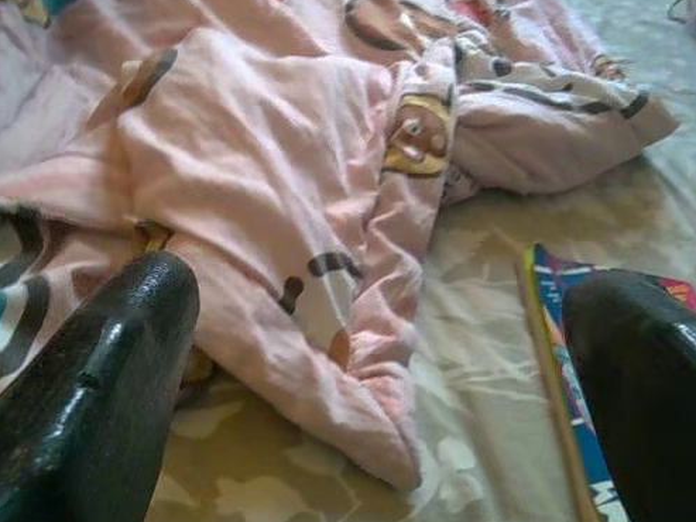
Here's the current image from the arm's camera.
Q1. Quick one: depth of the spot at column 319, row 170? Use a full sentence.
A1. The camera's distance to the spot at column 319, row 170 comes out to 35.4 centimetres.

Q2. Quick one: depth of the spot at column 209, row 497? Use a full sentence.
A2. The camera's distance to the spot at column 209, row 497 comes out to 26.2 centimetres.

Q3. Quick one: depth of the spot at column 2, row 131? Use a full sentence.
A3. The camera's distance to the spot at column 2, row 131 comes out to 34.8 centimetres.

Q4. Quick one: depth of the spot at column 458, row 34? Use a full sentence.
A4. The camera's distance to the spot at column 458, row 34 comes out to 65.9 centimetres.

Q5. Quick one: depth of the spot at column 353, row 198? Use a full sentence.
A5. The camera's distance to the spot at column 353, row 198 comes out to 36.0 centimetres.

Q6. Quick one: depth of the spot at column 140, row 209? Use a full sentence.
A6. The camera's distance to the spot at column 140, row 209 comes out to 28.6 centimetres.

Q7. Camera distance of the spot at column 244, row 232? Use a full sentence.
A7. The spot at column 244, row 232 lies at roughly 28.9 centimetres from the camera.

